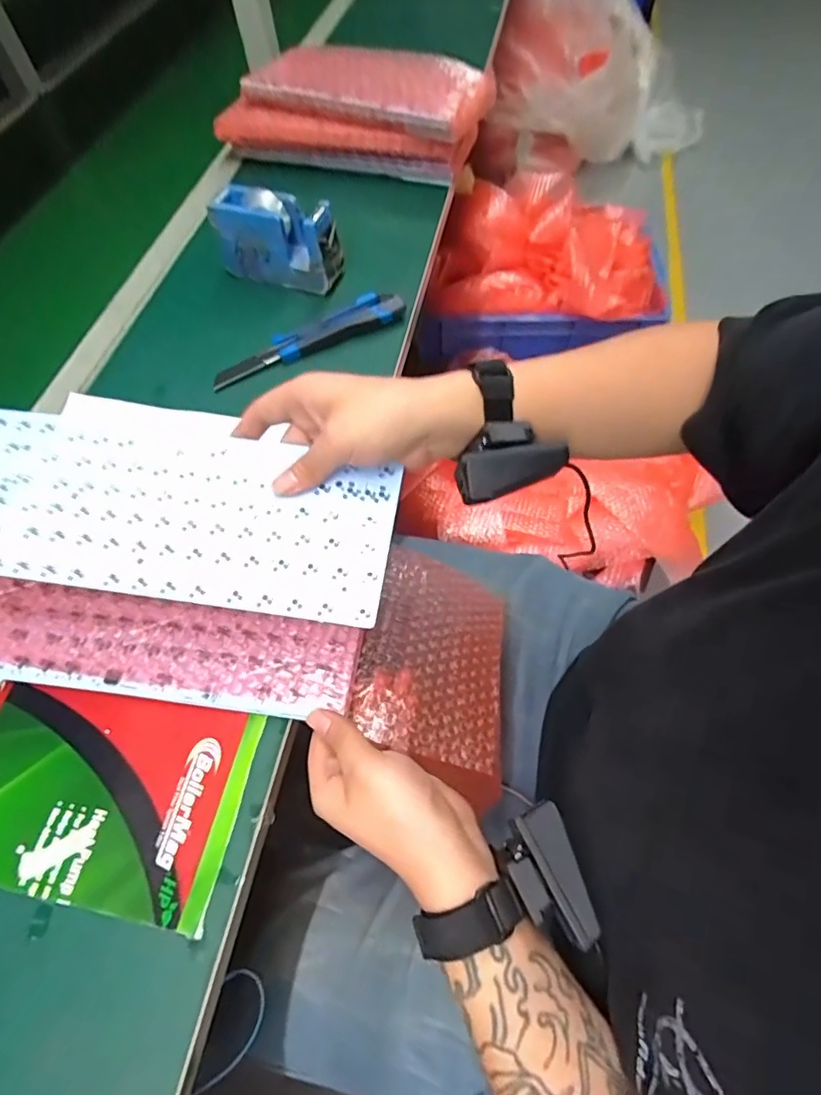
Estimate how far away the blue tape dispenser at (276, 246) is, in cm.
58.9
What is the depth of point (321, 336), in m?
0.543
